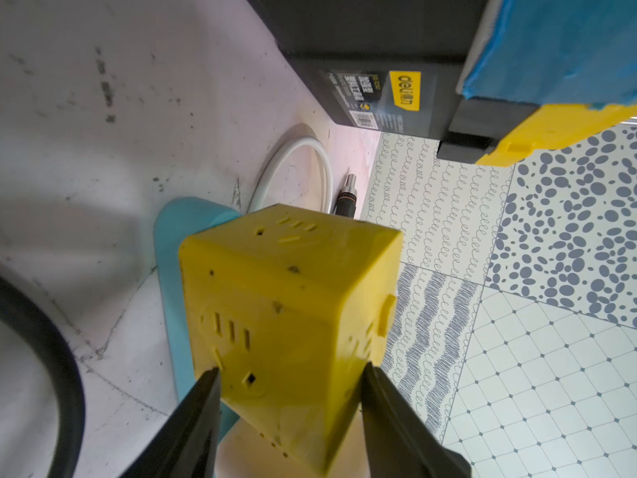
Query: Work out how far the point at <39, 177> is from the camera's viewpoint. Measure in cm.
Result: approx. 6.6 centimeters
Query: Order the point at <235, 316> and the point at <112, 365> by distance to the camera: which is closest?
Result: the point at <235, 316>
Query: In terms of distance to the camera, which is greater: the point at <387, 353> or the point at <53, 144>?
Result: the point at <387, 353>
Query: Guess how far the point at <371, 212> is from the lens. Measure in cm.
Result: approx. 65.2 centimeters
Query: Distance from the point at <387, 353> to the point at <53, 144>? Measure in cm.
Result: approx. 66.2 centimeters
